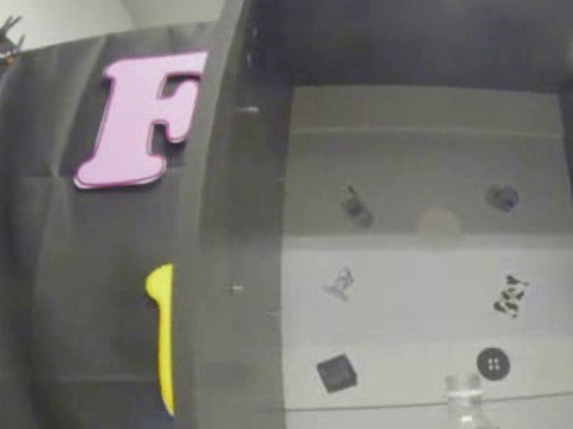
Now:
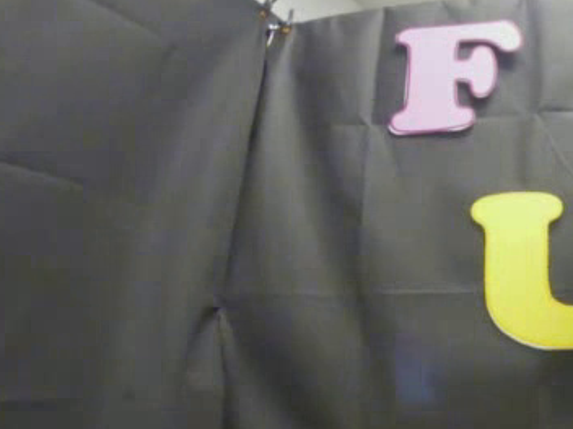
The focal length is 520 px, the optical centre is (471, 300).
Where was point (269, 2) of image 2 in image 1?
[6, 27]
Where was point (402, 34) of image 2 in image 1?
[112, 67]
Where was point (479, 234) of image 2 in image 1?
[153, 311]
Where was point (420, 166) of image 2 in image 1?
[101, 227]
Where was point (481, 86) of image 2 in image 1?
[177, 130]
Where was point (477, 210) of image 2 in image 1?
[152, 282]
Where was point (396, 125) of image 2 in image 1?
[82, 177]
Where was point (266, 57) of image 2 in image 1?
out of view
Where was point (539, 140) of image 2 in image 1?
hidden
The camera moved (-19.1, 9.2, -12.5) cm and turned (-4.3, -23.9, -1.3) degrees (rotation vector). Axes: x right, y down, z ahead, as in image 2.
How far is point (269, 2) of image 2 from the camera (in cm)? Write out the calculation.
In image 1: (6, 27)
Lens distortion: too large to triangulate
Depth by eye ≈ 117.4 cm
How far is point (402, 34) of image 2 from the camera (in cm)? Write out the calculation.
In image 1: (112, 67)
Lens distortion: too large to triangulate
Depth by eye ≈ 110.0 cm
